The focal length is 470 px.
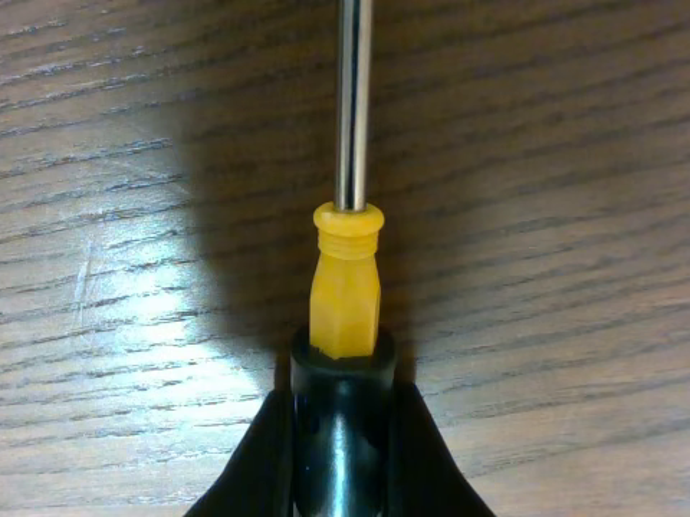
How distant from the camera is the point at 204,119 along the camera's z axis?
0.071m

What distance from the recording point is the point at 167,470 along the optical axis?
105 millimetres

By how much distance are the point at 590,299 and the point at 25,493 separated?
0.438 feet

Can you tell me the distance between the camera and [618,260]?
8.7 centimetres

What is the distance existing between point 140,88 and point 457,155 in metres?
0.051

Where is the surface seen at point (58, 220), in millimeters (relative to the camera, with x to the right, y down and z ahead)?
(-50, -7, 77)

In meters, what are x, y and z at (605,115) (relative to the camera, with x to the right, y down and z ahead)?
(0.040, -0.022, 0.075)

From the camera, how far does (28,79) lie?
0.218 ft

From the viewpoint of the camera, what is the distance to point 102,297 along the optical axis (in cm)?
8.4

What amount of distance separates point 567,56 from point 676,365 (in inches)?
2.64

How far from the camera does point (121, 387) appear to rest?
9.3cm

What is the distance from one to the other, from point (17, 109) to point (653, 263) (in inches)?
4.35

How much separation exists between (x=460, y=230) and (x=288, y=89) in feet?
0.122

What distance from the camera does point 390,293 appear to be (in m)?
0.087

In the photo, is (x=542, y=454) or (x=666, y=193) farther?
(x=542, y=454)

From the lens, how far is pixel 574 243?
0.278ft

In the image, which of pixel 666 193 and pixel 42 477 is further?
pixel 42 477

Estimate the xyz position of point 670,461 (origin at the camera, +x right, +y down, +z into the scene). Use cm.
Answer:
(7.3, 4.6, 11.1)

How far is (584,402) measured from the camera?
0.102 m

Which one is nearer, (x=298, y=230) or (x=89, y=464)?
(x=298, y=230)

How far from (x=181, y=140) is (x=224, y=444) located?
0.221ft
